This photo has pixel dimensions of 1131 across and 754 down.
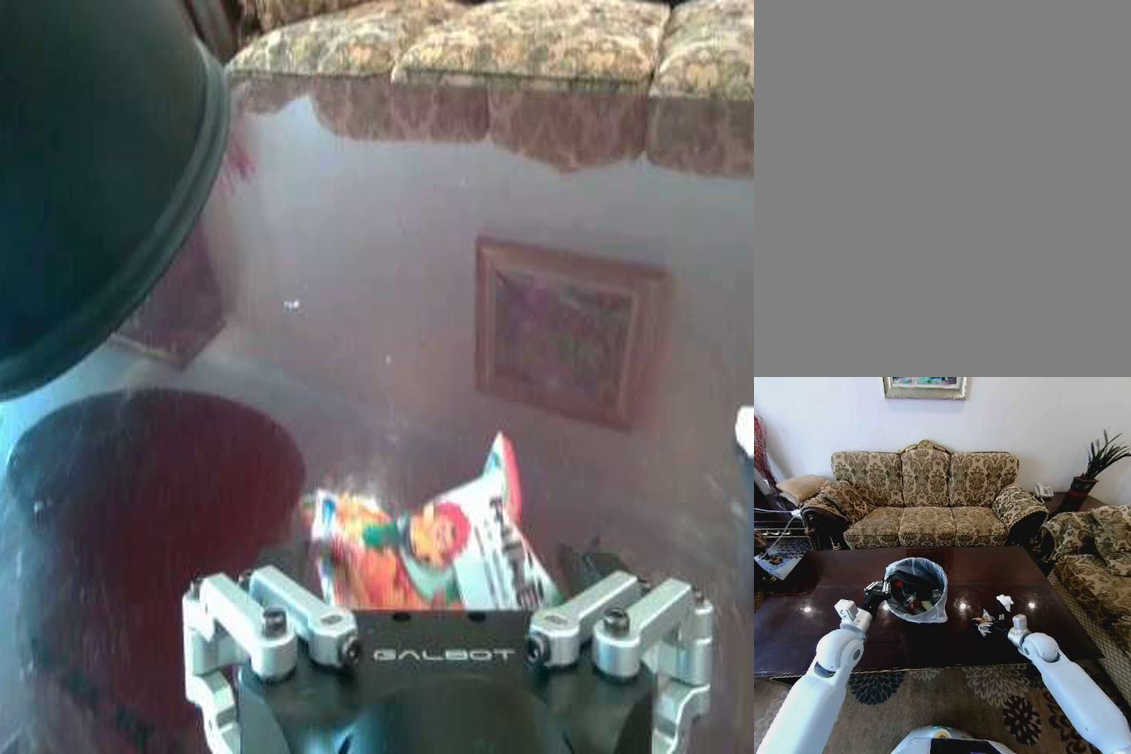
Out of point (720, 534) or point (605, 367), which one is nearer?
point (720, 534)

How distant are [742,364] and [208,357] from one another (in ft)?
1.231

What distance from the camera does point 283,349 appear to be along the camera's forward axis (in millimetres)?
392

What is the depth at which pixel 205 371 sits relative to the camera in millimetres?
385

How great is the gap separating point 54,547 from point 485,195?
44.5cm

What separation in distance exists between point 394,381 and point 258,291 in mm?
168

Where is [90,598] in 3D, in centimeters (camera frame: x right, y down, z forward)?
(-14.6, 8.4, 26.5)

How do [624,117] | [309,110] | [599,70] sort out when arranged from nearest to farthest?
1. [624,117]
2. [309,110]
3. [599,70]

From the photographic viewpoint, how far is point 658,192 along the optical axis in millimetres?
502

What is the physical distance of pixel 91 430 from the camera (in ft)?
1.163

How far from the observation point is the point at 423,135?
684 millimetres

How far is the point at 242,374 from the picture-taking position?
377 mm

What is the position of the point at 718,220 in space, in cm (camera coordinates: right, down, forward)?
(31.3, -10.7, 45.3)

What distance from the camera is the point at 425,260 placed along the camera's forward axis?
18.18 inches

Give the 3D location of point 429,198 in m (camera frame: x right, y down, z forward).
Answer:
(0.057, -0.144, 0.550)

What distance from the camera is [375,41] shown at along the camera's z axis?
128.7 cm

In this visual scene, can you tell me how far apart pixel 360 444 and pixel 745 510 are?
20.9 cm

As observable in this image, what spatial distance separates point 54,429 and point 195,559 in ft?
0.528

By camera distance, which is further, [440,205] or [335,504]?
[440,205]

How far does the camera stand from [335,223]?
534 mm

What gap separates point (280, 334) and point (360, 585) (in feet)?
0.678

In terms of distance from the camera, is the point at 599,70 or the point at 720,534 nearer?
the point at 720,534

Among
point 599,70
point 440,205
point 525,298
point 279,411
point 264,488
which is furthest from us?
point 599,70
